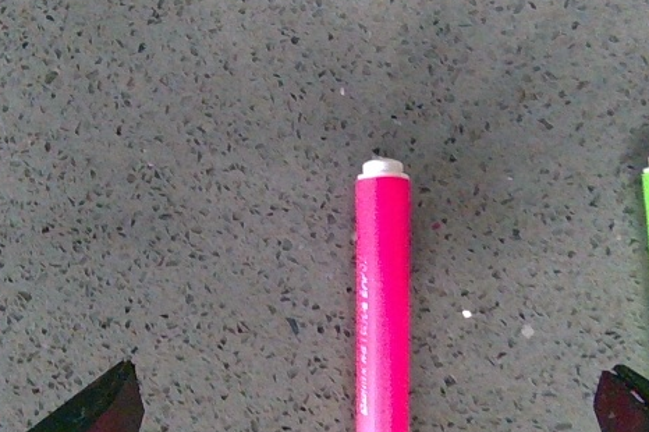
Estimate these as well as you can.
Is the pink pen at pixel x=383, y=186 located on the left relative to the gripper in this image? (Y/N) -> N
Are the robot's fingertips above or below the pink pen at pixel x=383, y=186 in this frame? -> below
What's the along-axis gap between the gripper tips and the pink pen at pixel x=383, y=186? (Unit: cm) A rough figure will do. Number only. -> 7
